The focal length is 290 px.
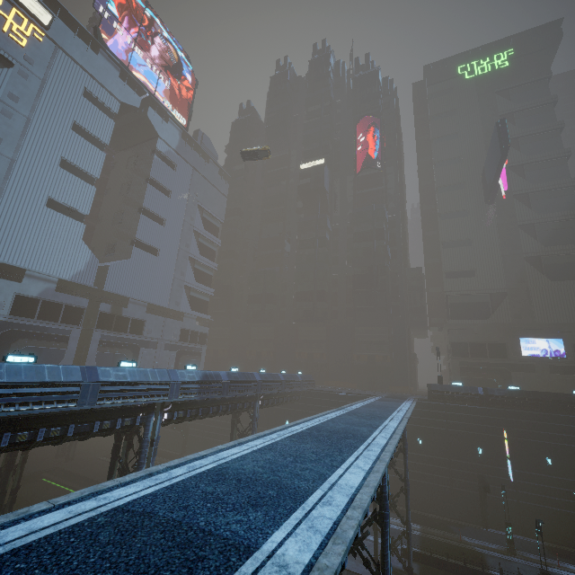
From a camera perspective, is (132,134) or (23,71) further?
(132,134)

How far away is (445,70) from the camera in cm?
6444

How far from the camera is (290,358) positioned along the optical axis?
6081cm

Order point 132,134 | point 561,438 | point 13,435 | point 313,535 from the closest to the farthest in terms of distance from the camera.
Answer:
point 313,535, point 13,435, point 561,438, point 132,134

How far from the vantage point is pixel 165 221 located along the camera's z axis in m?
53.3

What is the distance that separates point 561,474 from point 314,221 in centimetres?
5279

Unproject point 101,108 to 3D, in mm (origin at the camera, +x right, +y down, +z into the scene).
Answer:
(-28333, -27373, 43906)

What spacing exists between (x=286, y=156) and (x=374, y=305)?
47.3m

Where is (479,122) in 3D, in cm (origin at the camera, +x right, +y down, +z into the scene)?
(3868, -3324, 5797)

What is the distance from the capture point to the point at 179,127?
189 feet

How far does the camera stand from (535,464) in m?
30.2

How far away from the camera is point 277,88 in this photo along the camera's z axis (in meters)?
79.9

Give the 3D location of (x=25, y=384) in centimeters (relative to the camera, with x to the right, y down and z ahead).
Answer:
(-1188, 442, 1305)

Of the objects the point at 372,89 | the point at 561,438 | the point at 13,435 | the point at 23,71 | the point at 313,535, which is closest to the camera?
the point at 313,535

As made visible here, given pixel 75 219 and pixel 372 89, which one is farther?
pixel 372 89

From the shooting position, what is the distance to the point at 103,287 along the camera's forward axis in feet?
138

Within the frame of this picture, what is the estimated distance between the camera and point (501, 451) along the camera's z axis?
31.6 metres

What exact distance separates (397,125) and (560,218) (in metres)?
39.3

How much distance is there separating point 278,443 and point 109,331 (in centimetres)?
4145

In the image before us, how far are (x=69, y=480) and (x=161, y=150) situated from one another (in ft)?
174

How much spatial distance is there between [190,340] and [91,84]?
44.5 metres

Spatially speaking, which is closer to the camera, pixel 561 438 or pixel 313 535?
pixel 313 535

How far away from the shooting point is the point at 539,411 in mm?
31406
